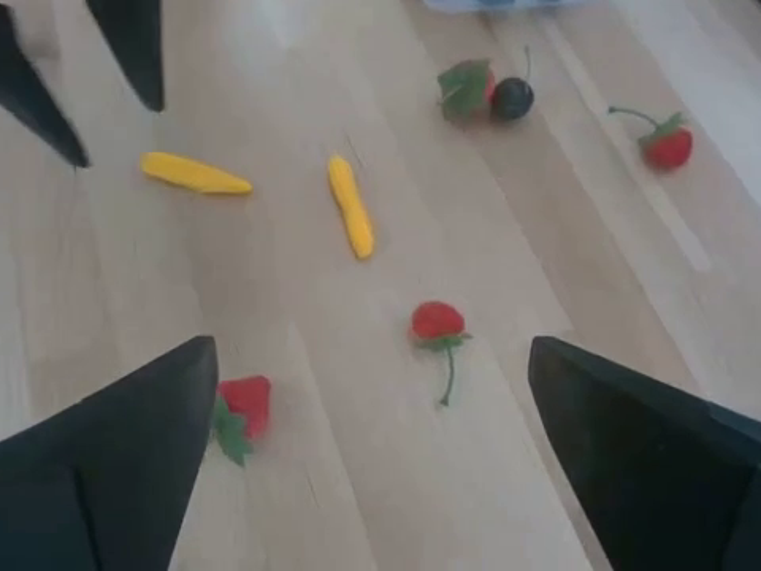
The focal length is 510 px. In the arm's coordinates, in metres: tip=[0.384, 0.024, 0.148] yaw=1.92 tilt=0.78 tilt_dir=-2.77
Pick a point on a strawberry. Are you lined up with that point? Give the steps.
Strawberry: pixel (666, 145)
Going straight down, the gripper lands at: (360, 451)
Gap right in the image: about 0.187 m
Gap up in the image: about 0.172 m
Image right, in the arm's axes = (cos(yaw), sin(yaw)) = (cos(1.92), sin(1.92)) = (-0.342, 0.940)
Image up, in the arm's axes = (-sin(yaw), cos(yaw)) = (-0.940, -0.342)
Move = gap right * image right + gap up * image up = 0.187 * (-0.342, 0.940) + 0.172 * (-0.940, -0.342) = (-0.226, 0.117) m
Goal = tip + move = (0.384, 0.024) + (-0.226, 0.117) = (0.158, 0.141) m
Distance to move = sqrt((-0.226)^2 + 0.117^2) = 0.254 m
Lined up (within 0.02 m)? 0.254 >= 0.02, so no
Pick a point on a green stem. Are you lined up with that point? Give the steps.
Green stem: pixel (612, 110)
Going straight down, the gripper lands at: (360, 451)
Gap right in the image: about 0.167 m
Gap up in the image: about 0.208 m
Image right, in the arm's axes = (cos(yaw), sin(yaw)) = (cos(1.92), sin(1.92)) = (-0.342, 0.940)
Image up, in the arm's axes = (-sin(yaw), cos(yaw)) = (-0.940, -0.342)
Move = gap right * image right + gap up * image up = 0.167 * (-0.342, 0.940) + 0.208 * (-0.940, -0.342) = (-0.253, 0.086) m
Goal = tip + move = (0.384, 0.024) + (-0.253, 0.086) = (0.131, 0.110) m
Distance to move = sqrt((-0.253)^2 + 0.086^2) = 0.267 m
Lined up (within 0.02 m)? 0.267 >= 0.02, so no
